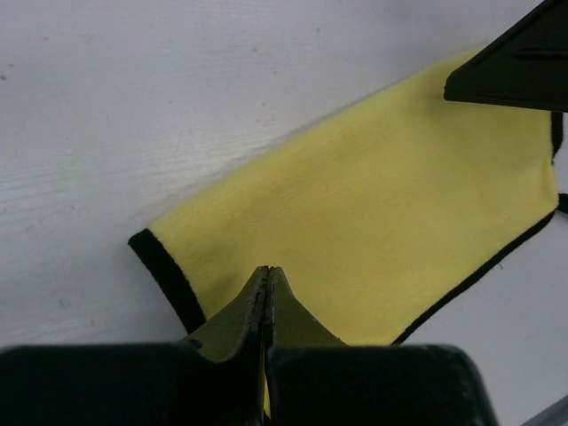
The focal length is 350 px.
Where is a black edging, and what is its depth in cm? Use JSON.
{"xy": [166, 272], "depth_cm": 15.9}
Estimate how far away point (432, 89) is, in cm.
22.6
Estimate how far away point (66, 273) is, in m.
0.156
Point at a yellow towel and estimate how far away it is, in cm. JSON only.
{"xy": [385, 209], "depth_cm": 21.5}
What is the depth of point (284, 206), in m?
0.186
